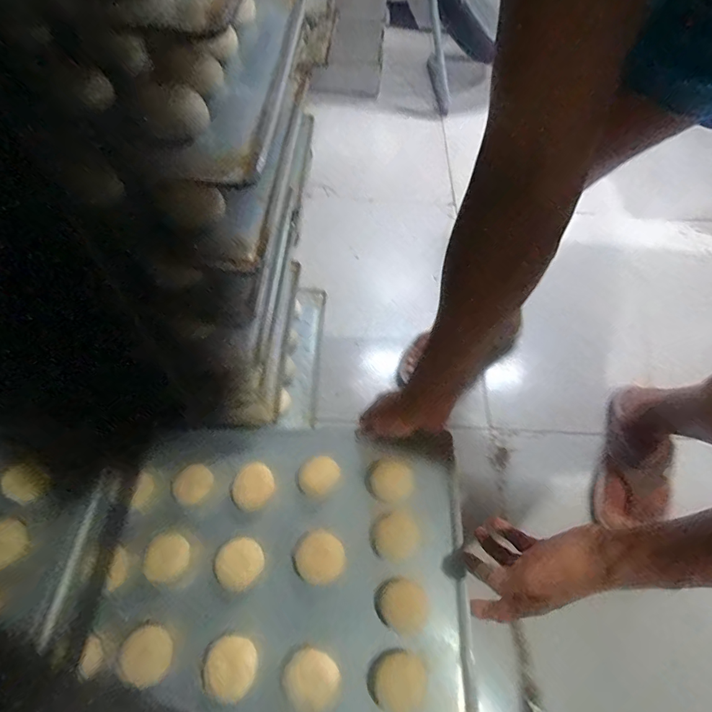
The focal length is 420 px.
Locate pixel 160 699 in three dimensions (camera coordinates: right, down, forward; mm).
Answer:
(-190, 335, 408)

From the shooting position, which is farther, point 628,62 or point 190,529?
point 190,529

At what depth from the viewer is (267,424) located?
0.586 meters

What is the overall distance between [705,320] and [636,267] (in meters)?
0.186

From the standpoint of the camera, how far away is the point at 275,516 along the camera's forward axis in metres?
0.505

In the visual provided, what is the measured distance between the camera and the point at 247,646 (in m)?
0.424

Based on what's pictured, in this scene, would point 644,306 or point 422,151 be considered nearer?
point 644,306

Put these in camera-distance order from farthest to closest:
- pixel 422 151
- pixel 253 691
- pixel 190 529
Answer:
1. pixel 422 151
2. pixel 190 529
3. pixel 253 691

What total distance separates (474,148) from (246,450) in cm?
108.6

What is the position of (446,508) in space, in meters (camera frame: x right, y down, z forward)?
(0.107, 0.179, 0.492)

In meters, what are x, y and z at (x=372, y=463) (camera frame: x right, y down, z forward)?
(0.020, 0.133, 0.517)

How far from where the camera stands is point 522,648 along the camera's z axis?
54.9cm

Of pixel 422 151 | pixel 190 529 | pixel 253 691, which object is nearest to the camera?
pixel 253 691

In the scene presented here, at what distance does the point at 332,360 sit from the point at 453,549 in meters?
0.393

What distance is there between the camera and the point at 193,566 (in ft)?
1.524

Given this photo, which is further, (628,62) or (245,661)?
(245,661)

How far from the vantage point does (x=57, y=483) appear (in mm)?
520

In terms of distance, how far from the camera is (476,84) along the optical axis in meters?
1.211

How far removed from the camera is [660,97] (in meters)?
0.371

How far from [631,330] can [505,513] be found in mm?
638

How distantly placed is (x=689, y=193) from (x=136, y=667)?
53.78 inches

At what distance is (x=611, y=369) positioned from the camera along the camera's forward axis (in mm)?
1002

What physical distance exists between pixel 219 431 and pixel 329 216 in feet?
2.120
